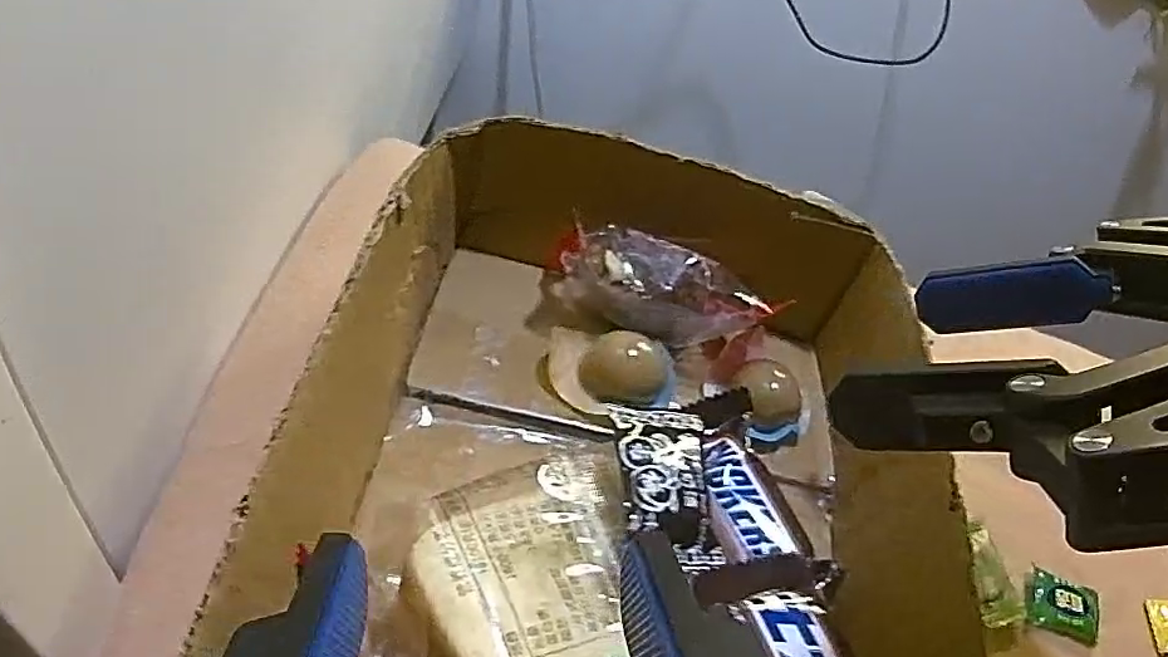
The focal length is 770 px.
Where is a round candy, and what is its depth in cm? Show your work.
Pixel: (623, 367)
Edges: (578, 367), (671, 367)
Size in the image = 671 - 578 = 93 px
True size: about 3.1 cm
Depth = focal length * true size / size in the image = 770 * 3.1 / 93 = 25.7 cm
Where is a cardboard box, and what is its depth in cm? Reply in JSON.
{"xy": [497, 186], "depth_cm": 28.4}
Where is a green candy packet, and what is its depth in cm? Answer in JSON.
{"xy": [1056, 606], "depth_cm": 22.3}
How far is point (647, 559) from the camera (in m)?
0.108
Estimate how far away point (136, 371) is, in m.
0.198
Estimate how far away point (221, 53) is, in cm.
20.1
